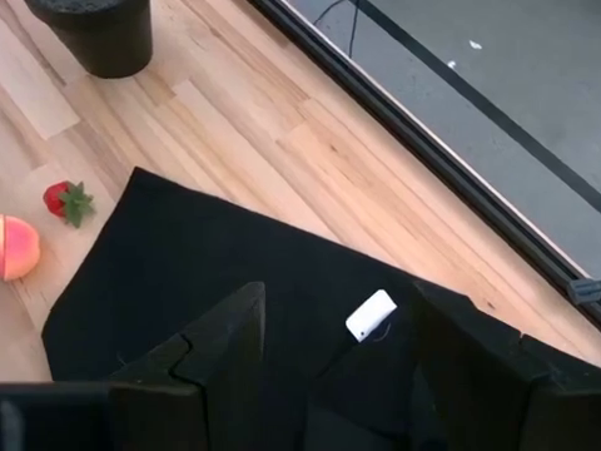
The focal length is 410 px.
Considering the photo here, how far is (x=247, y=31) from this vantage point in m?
0.499

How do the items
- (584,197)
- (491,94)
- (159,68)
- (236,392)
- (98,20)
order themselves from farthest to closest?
(491,94), (584,197), (159,68), (98,20), (236,392)

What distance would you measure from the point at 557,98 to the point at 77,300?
75.48 inches

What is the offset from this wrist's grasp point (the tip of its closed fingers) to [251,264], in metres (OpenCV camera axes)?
(-0.057, 0.017, 0.267)

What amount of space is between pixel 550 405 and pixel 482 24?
212.5 centimetres

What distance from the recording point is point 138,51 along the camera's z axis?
435 millimetres

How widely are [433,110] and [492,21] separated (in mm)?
630

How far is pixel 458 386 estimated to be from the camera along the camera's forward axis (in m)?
0.081

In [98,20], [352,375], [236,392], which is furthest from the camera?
[98,20]

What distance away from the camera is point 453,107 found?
1597 mm

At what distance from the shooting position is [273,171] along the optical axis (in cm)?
42.3

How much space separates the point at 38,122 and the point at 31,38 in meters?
0.121

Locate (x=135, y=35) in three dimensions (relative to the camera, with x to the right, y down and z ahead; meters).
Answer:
(-0.166, -0.192, 0.413)

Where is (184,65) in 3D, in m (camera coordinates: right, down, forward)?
(-0.133, -0.183, 0.469)

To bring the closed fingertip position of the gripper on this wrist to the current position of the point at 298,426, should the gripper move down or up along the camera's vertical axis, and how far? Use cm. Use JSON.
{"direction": "down", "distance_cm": 14.0}

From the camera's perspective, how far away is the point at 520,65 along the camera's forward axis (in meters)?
1.722

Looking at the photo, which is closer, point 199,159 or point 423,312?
point 423,312

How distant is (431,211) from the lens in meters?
0.421

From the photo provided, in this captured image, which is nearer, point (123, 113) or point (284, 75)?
point (123, 113)

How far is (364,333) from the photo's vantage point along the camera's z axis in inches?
13.99

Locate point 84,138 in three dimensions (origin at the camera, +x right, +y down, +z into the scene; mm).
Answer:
(-221, -89, 419)

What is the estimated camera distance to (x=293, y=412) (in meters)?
0.325

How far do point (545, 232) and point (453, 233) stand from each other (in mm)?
1215

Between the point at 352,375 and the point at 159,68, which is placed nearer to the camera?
the point at 352,375

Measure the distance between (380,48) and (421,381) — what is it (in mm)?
1630

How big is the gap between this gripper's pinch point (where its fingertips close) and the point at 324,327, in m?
0.258

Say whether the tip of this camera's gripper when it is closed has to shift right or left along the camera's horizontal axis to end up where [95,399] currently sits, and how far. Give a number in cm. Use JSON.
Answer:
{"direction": "left", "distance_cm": 2.9}
